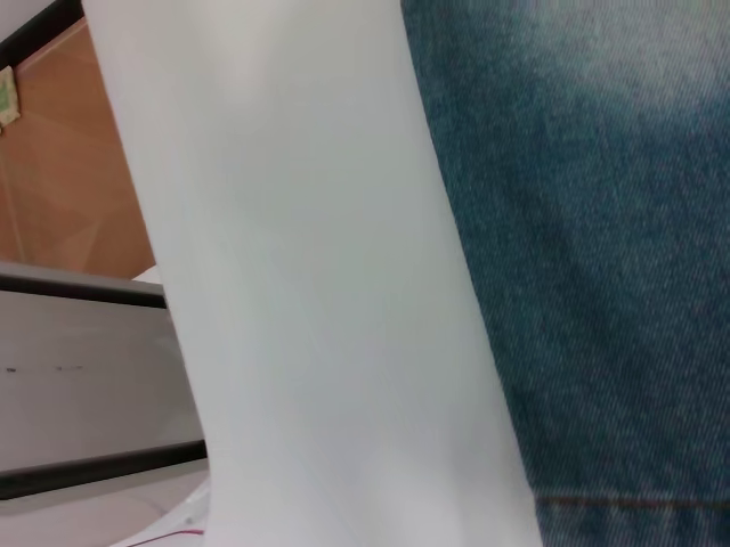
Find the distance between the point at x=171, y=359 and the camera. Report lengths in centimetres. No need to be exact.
66cm or so.

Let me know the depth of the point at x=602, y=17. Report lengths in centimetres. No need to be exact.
About 21cm from the camera.

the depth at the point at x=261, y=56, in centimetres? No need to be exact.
Looks like 25cm.

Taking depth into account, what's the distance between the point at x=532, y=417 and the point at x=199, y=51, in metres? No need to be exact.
I'd say 0.18m.

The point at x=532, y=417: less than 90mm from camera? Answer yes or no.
No

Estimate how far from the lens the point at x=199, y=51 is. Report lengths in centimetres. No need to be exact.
26cm.

